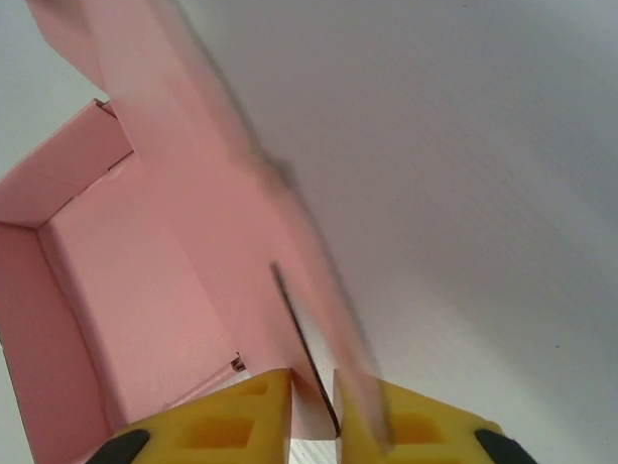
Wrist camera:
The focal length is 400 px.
From the camera's viewpoint, the farther of pixel 149,341 and pixel 325,357 is pixel 149,341.
Pixel 189,236 has a depth from the camera of 21 cm.
Comparing pixel 456,265 with pixel 271,196, the object at greater depth is pixel 271,196.
The picture puts pixel 38,387 at a depth of 20 cm.
From the lens, pixel 186,348 is about 21 cm away.
Measured point to point, pixel 189,236 and pixel 325,357 are 9 cm apart.
